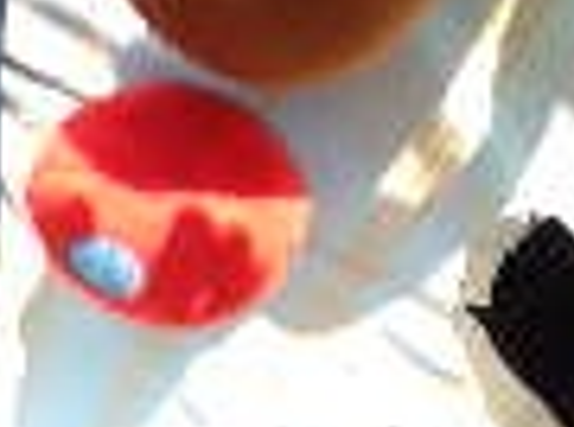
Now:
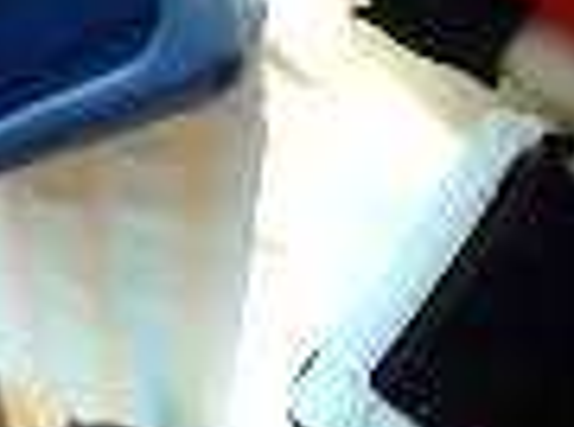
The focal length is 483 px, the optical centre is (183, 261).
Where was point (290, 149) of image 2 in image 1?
[12, 260]
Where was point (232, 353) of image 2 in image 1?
out of view
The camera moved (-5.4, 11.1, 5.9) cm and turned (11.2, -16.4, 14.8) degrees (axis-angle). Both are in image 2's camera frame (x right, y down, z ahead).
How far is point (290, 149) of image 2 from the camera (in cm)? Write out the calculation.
In image 1: (12, 260)
Lens distortion: small
With the camera's turn undone = (12, 260) rotated by (-11.2, 16.4, -14.8) degrees = (171, 378)
Parallax in y = 378 - 149 = 229 px
Pixels from centre = 378 - 261 = 117 px
Depth = (focal length × move down - pixels from centre × move ahead) / parallax = (483 × 11.1 - 117 × 5.9) / 229 = (5361.3 - 690.3) / 229 = 4671 / 229 = 20.4 cm
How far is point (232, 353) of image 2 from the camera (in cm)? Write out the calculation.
In image 1: out of view, so can't triangulate
Depth ≈ 26.4 cm
